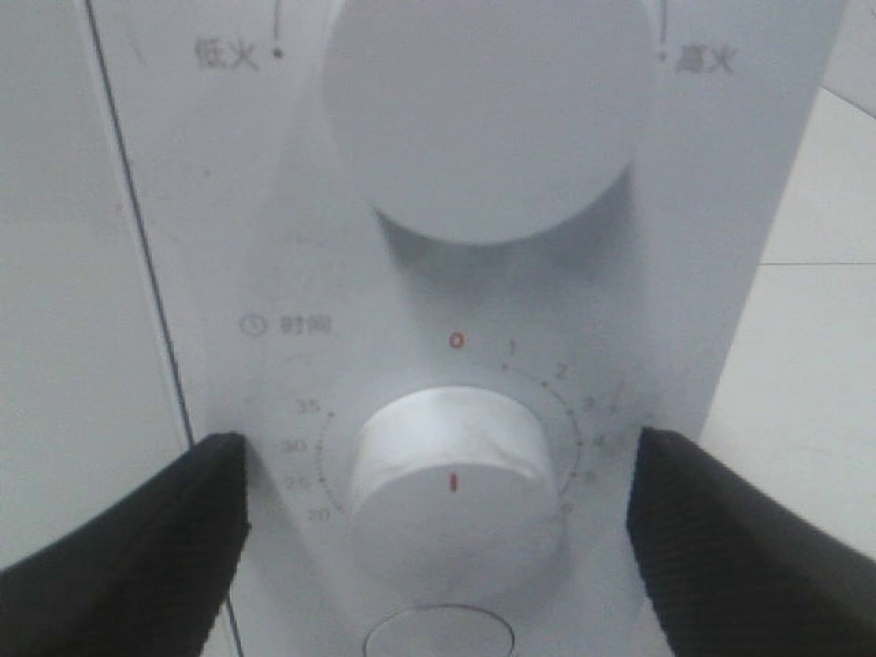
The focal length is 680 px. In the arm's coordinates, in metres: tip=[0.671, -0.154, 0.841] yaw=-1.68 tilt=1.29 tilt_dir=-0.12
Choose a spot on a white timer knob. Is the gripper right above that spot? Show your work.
White timer knob: at (457, 474)
Where the gripper would land: (439, 480)
Offset right in the image ≈ 0.002 m
Offset up in the image ≈ -0.008 m
Image right, in the arm's axes = (cos(yaw), sin(yaw)) = (cos(-1.68), sin(-1.68)) = (-0.109, -0.994)
Image up, in the arm's axes = (-sin(yaw), cos(yaw)) = (0.994, -0.109)
Move = offset right × image right + offset up × image up = 0.002 × (-0.109, -0.994) + (-0.008) × (0.994, -0.109) = (-0.008, -0.001) m
New position = tip + move = (0.671, -0.154) + (-0.008, -0.001) = (0.663, -0.155) m
Length of the move = √((-0.008)² + (-0.001)²) = 0.008 m
Lined up (within 0.02 m)? 0.008 < 0.02, so yes
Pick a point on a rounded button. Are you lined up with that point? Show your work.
Rounded button: at (438, 635)
Where the gripper would land: (439, 480)
Offset right in the image ≈ 0.004 m
Offset up in the image ≈ 0.003 m
Image right, in the arm's axes = (cos(yaw), sin(yaw)) = (cos(-1.68), sin(-1.68)) = (-0.109, -0.994)
Image up, in the arm's axes = (-sin(yaw), cos(yaw)) = (0.994, -0.109)
Move = offset right × image right + offset up × image up = 0.004 × (-0.109, -0.994) + 0.003 × (0.994, -0.109) = (0.003, -0.004) m
New position = tip + move = (0.671, -0.154) + (0.003, -0.004) = (0.674, -0.158) m
Length of the move = √(0.003² + (-0.004)²) = 0.005 m
Lined up (within 0.02 m)? 0.005 < 0.02, so yes
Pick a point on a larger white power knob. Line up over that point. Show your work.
Larger white power knob: at (487, 111)
Where the gripper would land: (439, 480)
Offset right in the image ≈ 0.002 m
Offset up in the image ≈ -0.005 m, after correcting for the viewing angle (in raw pixels, the point is above the landing spot)
Image right, in the arm's axes = (cos(yaw), sin(yaw)) = (cos(-1.68), sin(-1.68)) = (-0.109, -0.994)
Image up, in the arm's axes = (-sin(yaw), cos(yaw)) = (0.994, -0.109)
Move = offset right × image right + offset up × image up = 0.002 × (-0.109, -0.994) + (-0.005) × (0.994, -0.109) = (-0.005, -0.001) m
New position = tip + move = (0.671, -0.154) + (-0.005, -0.001) = (0.666, -0.155) m
Length of the move = √((-0.005)² + (-0.001)²) = 0.005 m
Lined up before moving (within 0.02 m)? 0.005 < 0.02, so yes
